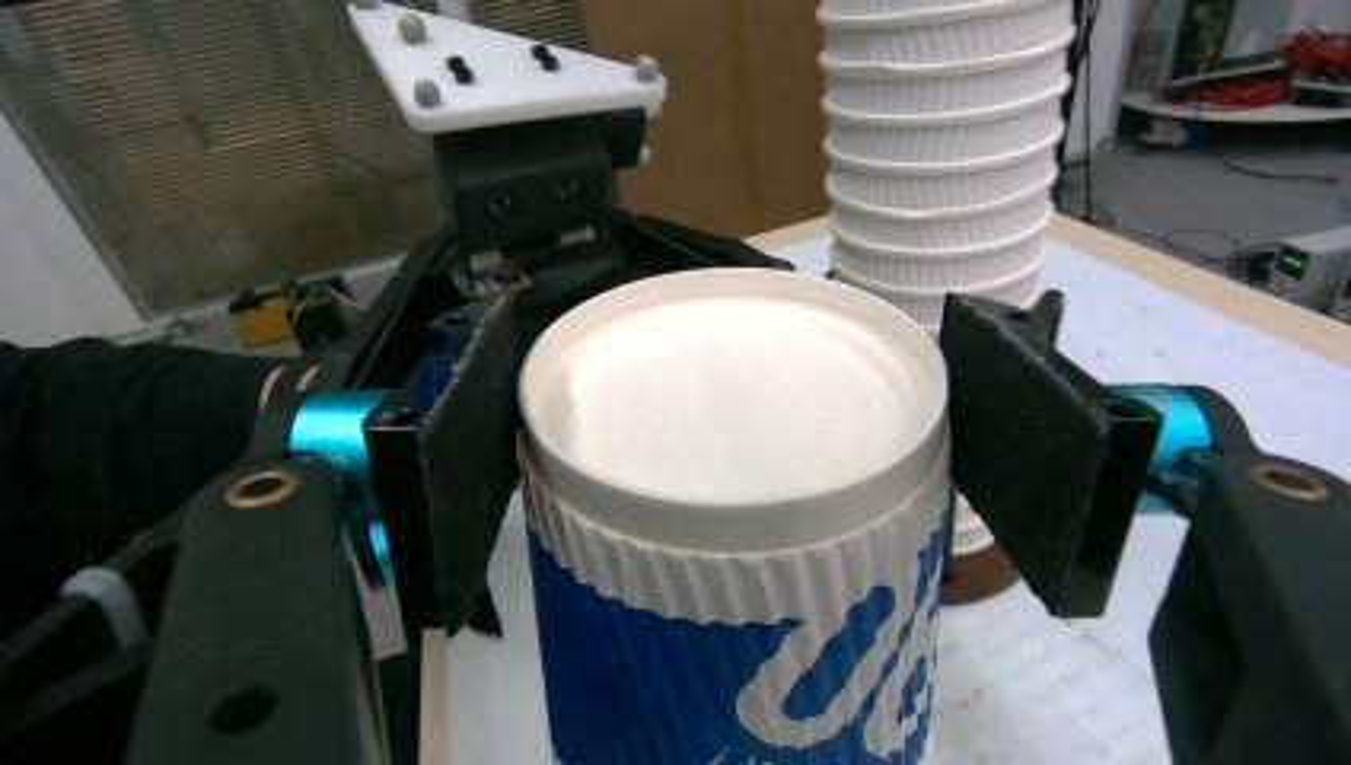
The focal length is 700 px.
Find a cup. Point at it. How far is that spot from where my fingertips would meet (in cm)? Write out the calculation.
Where the fingertips would meet: pixel (730, 421), depth ≈ 11.2 cm
Cup: pixel (734, 390), depth ≈ 9.6 cm
Ahead = object depth − fingertip depth = 9.6 − 11.2 = -1.6 cm
Right of the fingertips ≈ -0.1 cm
Down from the fingertips ≈ -0.5 cm
Straight-line distance = √(ahead² + right² + down²) = √((-1.6)² + (-0.1)² + (-0.5)²) = 1.7 cm
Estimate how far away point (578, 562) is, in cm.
8.6
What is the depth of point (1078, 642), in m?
0.275
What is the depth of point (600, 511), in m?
0.082
